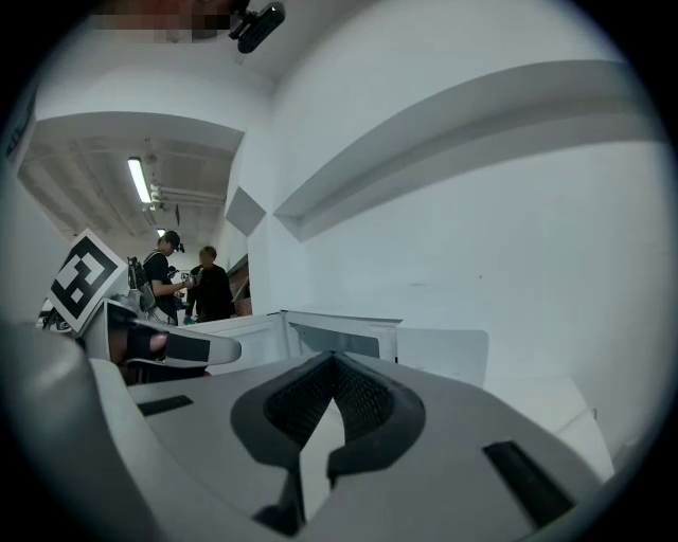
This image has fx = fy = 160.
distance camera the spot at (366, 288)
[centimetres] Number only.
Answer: 58.3
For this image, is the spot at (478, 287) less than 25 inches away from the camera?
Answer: Yes.
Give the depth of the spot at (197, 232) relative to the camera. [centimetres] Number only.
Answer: 367.5
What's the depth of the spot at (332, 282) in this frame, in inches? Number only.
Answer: 27.9
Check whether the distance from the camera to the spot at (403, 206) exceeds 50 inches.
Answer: No.
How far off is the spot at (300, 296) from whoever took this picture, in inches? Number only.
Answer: 33.2
